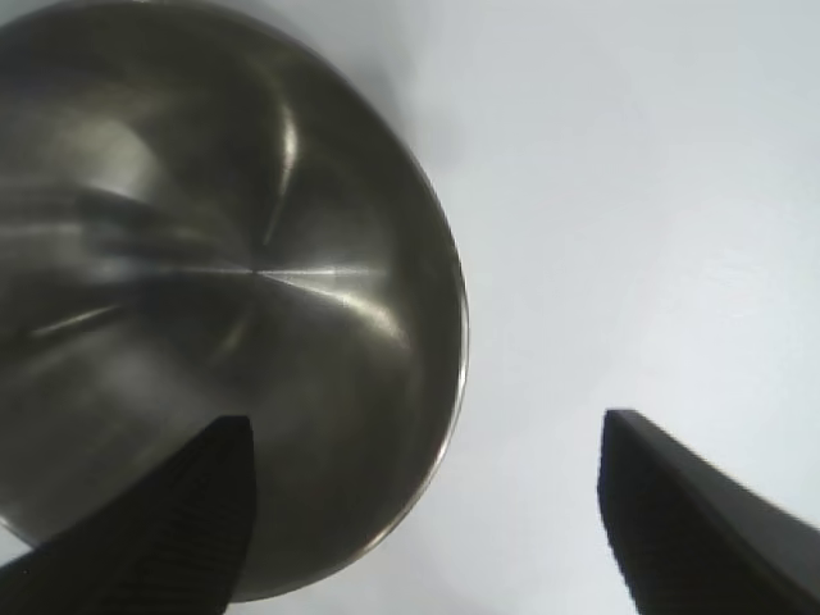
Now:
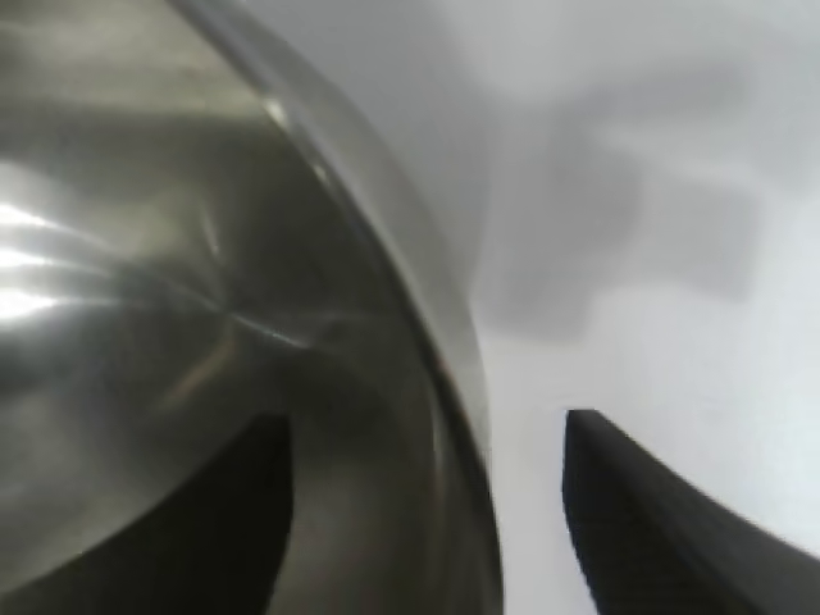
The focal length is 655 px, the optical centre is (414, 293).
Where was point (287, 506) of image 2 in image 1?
on the gripper
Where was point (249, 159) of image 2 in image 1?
out of view
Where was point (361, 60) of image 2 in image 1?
out of view
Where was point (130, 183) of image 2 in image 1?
out of view
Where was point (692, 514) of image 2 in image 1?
on the gripper
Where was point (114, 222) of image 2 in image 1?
out of view
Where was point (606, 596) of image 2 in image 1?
on the gripper
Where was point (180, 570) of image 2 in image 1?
on the gripper
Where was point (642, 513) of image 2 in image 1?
on the gripper
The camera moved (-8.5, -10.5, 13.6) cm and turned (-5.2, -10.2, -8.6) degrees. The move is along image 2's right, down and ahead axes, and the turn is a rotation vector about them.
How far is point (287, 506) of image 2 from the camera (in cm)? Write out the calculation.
Match in image 1: it moves with the camera, so can't triangulate
Depth by eye ≈ 11.8 cm
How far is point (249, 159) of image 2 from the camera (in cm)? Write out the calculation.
Match in image 1: out of view, so can't triangulate
Depth by eye ≈ 17.5 cm
